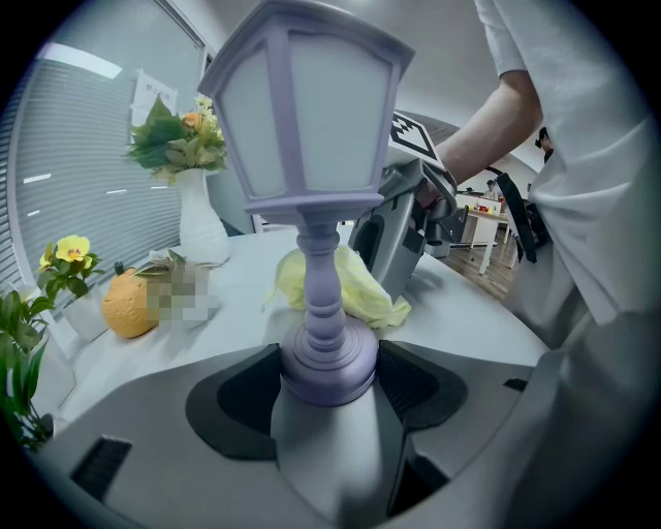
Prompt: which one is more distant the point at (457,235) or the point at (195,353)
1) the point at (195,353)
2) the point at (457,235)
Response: 2)

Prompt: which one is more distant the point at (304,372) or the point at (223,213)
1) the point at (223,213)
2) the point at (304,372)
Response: 1)

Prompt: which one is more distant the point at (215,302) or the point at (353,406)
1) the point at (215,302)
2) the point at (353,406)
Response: 1)

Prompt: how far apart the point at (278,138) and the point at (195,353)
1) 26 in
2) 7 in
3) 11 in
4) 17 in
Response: 2)

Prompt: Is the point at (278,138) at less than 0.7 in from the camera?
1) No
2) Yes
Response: 1)

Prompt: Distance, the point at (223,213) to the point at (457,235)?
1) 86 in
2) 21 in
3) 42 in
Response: 1)

